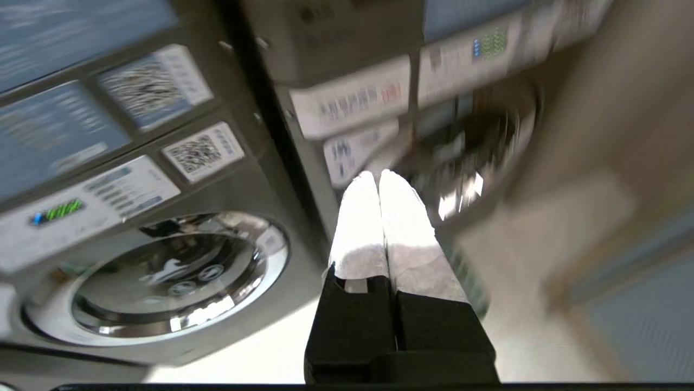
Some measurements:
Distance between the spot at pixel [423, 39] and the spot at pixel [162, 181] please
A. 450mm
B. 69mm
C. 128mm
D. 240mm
A
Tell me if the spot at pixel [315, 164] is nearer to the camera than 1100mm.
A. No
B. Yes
B
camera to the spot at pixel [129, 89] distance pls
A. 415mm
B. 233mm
A
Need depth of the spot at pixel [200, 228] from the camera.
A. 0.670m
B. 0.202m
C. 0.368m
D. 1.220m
A
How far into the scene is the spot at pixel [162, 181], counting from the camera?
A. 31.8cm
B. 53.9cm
B
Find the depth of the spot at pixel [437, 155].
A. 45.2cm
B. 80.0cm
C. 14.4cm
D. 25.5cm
B
